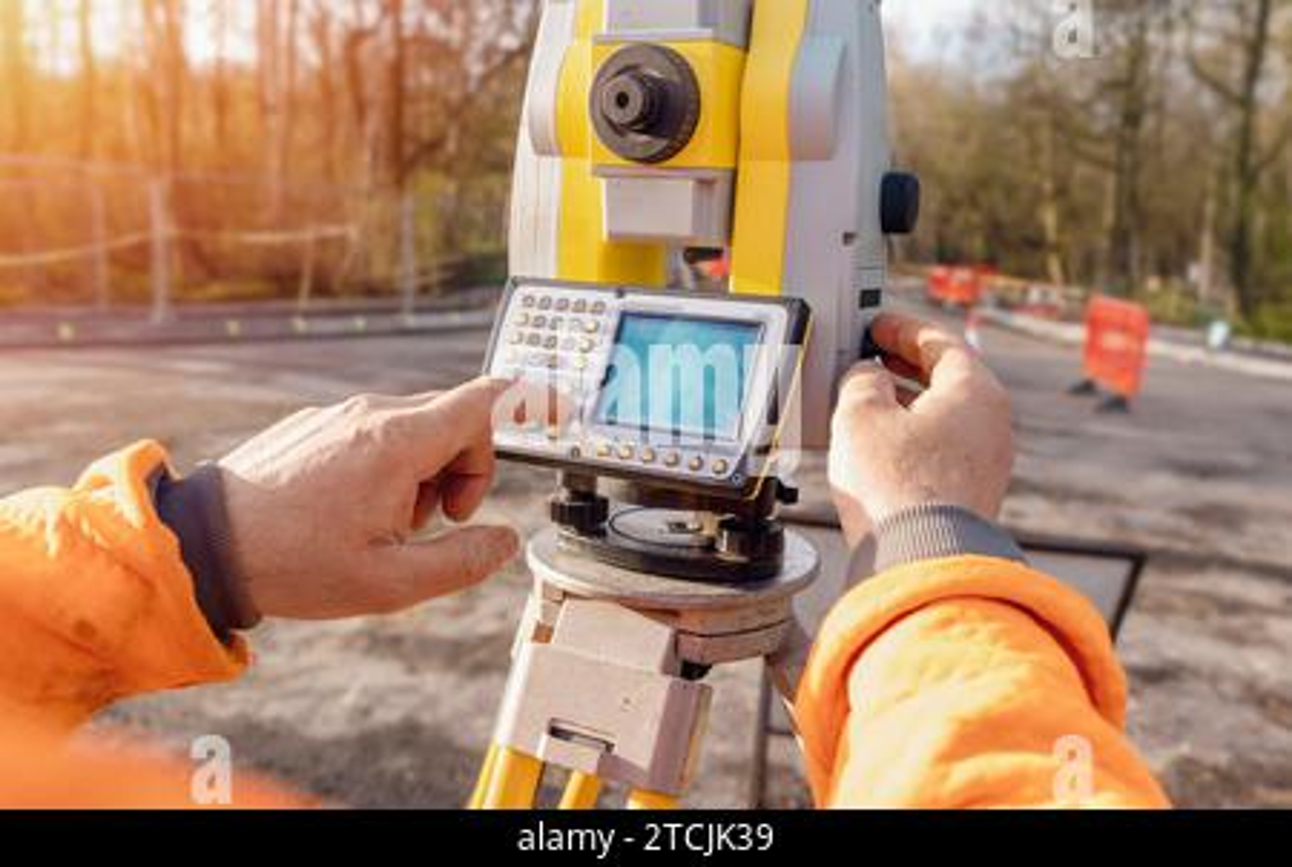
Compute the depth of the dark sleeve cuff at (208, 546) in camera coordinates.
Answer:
0.849m
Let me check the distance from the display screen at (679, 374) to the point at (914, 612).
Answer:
0.293m
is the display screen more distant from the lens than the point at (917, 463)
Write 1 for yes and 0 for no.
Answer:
1
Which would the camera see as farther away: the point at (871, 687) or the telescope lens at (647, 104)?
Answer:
The telescope lens at (647, 104)
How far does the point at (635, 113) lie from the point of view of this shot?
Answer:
1.013m
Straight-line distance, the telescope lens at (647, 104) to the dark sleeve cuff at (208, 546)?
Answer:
0.371m
